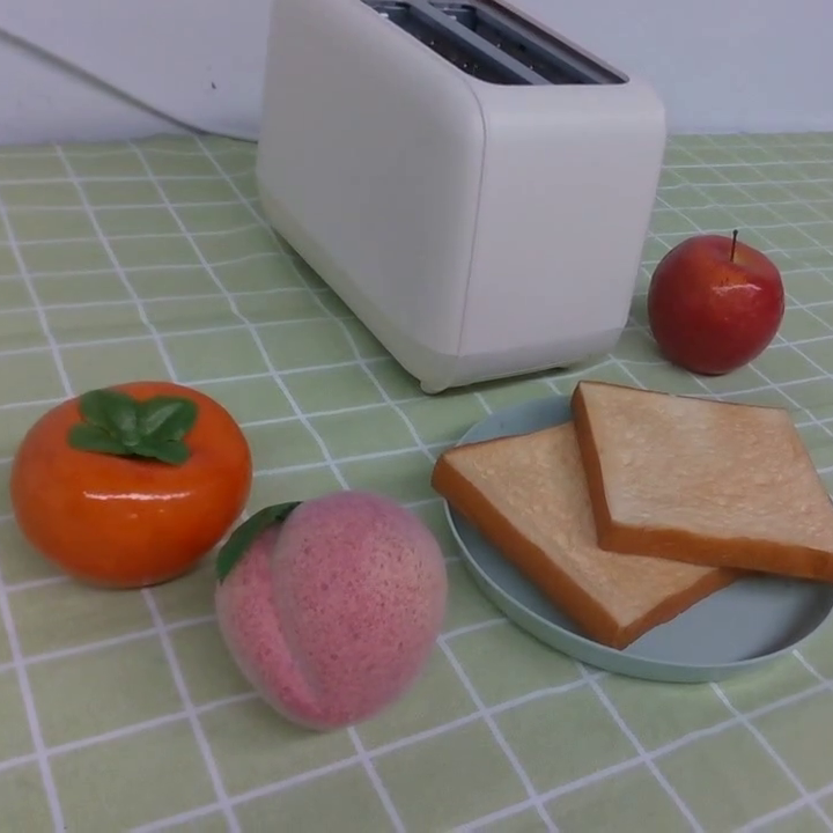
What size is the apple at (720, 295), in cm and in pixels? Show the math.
Real size ~ 8.4 cm
Edges: (662, 354), (764, 253)
Size in pixels = sqrt((764 - 662)**2 + (354 - 253)**2) = 144 px
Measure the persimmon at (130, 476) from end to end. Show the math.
Real size ~ 7.8 cm
Edges: (113, 387), (152, 585)
Size in pixels = sqrt((152 - 113)**2 + (585 - 387)**2) = 202 px
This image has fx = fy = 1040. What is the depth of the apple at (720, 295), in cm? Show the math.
Depth = focal length * real size / size in pixels = 1040 * 8.4 / 144 = 60.7 cm
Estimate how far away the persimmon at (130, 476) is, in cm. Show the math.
Depth = focal length * real size / size in pixels = 1040 * 7.8 / 202 = 40.2 cm
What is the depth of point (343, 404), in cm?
53.1
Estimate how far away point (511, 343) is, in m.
0.534
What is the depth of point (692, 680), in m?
0.419
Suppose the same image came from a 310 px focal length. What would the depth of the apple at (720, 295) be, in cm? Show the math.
Depth = focal length * real size / size in pixels = 310 * 8.4 / 144 = 18.1 cm
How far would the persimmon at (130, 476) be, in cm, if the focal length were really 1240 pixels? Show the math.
Depth = focal length * real size / size in pixels = 1240 * 7.8 / 202 = 47.9 cm
